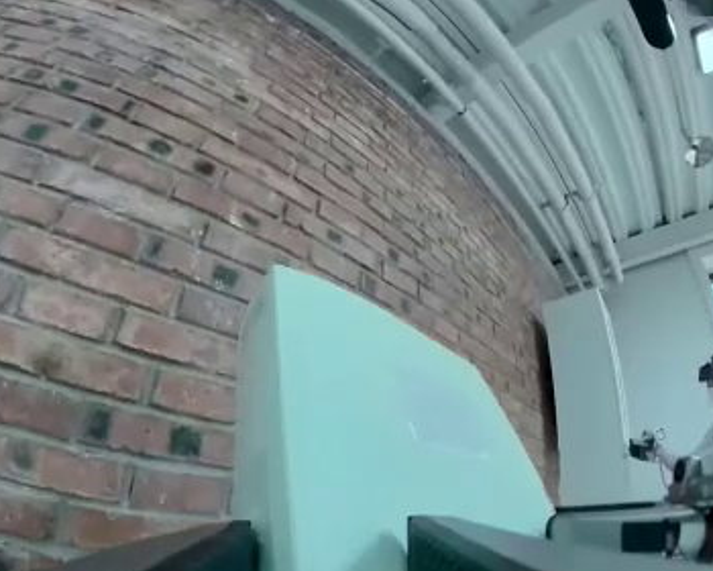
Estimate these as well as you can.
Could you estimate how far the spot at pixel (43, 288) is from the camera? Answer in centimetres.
25.2
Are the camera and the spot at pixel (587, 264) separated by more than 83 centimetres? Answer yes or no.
yes
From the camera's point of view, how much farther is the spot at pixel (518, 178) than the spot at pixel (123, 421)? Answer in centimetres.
130.6
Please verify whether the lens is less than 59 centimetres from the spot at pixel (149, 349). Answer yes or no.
yes
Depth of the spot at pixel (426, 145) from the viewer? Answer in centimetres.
120.4
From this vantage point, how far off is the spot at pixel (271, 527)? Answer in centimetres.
7.3
